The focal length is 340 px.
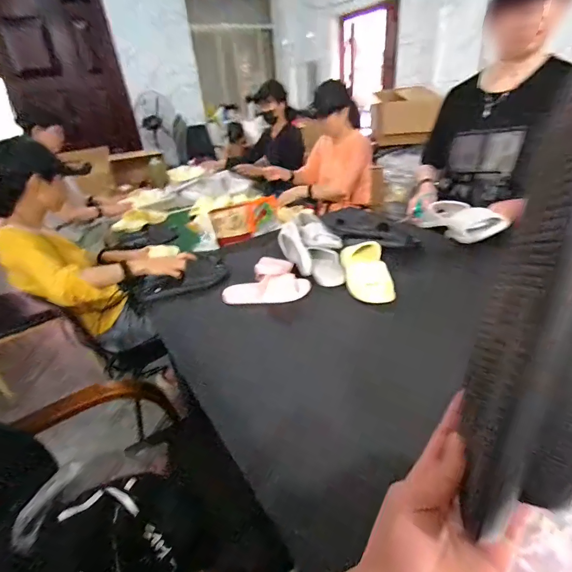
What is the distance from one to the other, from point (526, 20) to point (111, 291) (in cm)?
133.7

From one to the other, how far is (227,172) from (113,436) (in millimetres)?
1480

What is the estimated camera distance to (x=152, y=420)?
1.516 meters

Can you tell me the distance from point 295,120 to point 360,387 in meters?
2.229

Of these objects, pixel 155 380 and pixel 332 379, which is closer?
pixel 332 379

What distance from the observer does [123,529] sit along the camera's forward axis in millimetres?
691

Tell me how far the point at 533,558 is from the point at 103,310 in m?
1.206

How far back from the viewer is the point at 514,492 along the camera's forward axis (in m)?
0.174

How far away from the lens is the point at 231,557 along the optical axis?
0.701m

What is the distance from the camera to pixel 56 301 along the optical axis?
0.901 meters

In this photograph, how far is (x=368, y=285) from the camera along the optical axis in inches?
37.04

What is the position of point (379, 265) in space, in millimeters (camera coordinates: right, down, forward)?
(262, -59, 960)

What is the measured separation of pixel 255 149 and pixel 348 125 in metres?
1.249

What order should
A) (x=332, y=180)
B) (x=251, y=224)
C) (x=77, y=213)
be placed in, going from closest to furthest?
1. (x=251, y=224)
2. (x=332, y=180)
3. (x=77, y=213)

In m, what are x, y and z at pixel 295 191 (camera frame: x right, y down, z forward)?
(0.046, -0.458, 1.652)

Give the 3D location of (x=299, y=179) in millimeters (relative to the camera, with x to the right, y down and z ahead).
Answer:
(73, -595, 1897)

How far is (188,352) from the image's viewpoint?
4.393 ft

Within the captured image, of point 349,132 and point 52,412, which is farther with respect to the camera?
point 349,132

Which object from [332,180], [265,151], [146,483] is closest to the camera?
[146,483]

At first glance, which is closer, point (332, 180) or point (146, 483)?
point (146, 483)

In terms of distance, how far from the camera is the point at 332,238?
1.072 metres

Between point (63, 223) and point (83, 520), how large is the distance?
1.991 meters

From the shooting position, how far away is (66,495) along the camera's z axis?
2.358ft
